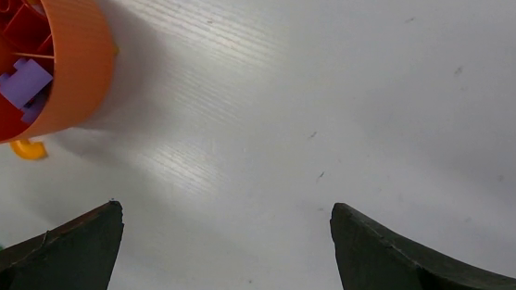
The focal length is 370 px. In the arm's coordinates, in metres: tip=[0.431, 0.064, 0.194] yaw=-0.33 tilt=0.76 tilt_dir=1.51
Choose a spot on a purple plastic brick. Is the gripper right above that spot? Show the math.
Purple plastic brick: pixel (24, 83)
Spot straight below the gripper: (286, 156)
Offset right in the picture ≈ -0.164 m
Offset up in the picture ≈ 0.060 m
Picture right, in the arm's axes = (cos(yaw), sin(yaw)) = (cos(-0.33), sin(-0.33)) = (0.946, -0.324)
Picture up, in the arm's axes = (-sin(yaw), cos(yaw)) = (0.324, 0.946)
Move = offset right · picture right + offset up · picture up = -0.164 · (0.946, -0.324) + 0.060 · (0.324, 0.946) = (-0.136, 0.110) m
Goal = tip + move = (0.431, 0.064) + (-0.136, 0.110) = (0.295, 0.174) m
Distance to move = √((-0.136)² + 0.110²) = 0.175 m
Lined up (within 0.02 m)? 0.175 ≥ 0.02, so no
